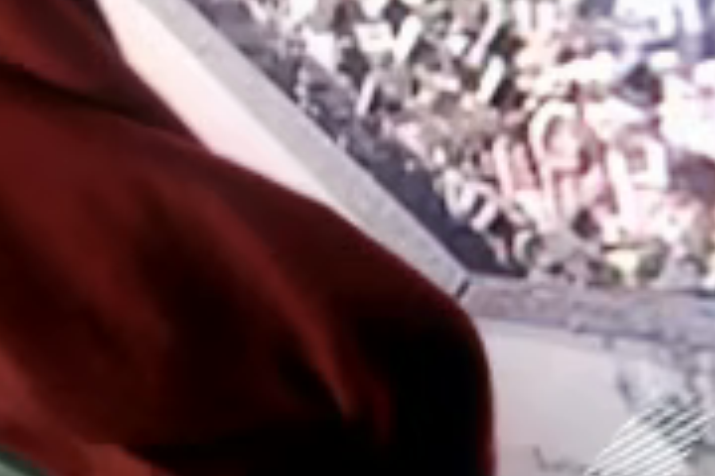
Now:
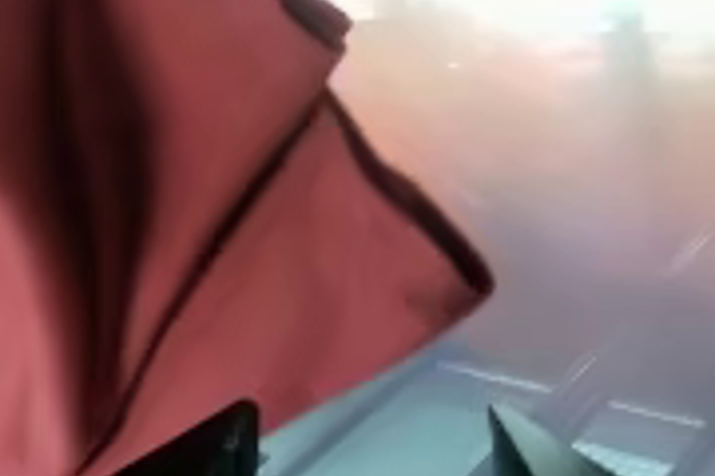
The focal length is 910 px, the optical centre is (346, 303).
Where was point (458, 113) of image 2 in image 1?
out of view
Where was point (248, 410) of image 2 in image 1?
on the gripper
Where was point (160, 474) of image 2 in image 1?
on the gripper
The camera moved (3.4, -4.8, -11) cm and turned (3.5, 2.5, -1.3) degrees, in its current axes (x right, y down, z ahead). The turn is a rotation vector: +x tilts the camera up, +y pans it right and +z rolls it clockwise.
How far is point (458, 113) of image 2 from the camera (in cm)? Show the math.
Same point in image 1: out of view, so can't triangulate
Depth ≈ 16.4 cm
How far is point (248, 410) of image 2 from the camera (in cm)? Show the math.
Same point in image 1: it moves with the camera, so can't triangulate
Depth ≈ 15.9 cm
